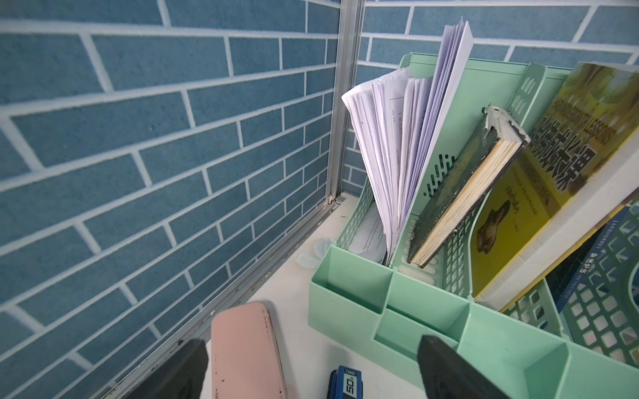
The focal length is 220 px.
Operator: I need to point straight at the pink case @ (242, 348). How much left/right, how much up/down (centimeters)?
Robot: 8.1 cm left, 15.9 cm down.
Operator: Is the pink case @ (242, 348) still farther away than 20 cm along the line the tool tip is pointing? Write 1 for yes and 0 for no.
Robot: 0
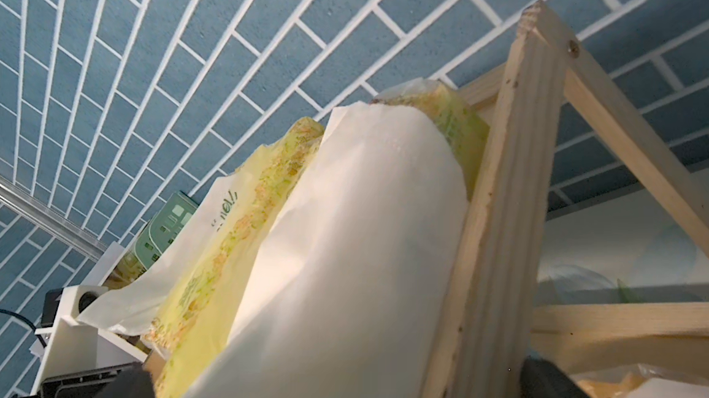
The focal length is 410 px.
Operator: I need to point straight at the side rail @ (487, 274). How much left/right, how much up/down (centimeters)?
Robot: 3.9 cm right, 1.6 cm up.
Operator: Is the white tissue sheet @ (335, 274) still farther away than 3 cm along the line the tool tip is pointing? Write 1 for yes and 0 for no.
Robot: 0
